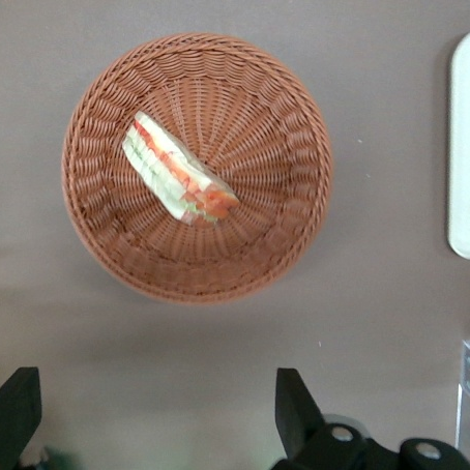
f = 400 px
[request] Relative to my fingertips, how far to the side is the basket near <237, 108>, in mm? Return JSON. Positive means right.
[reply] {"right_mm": 66}
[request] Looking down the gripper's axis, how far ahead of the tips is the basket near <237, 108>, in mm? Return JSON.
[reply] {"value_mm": 318}
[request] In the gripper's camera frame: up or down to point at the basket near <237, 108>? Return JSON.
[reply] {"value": "up"}
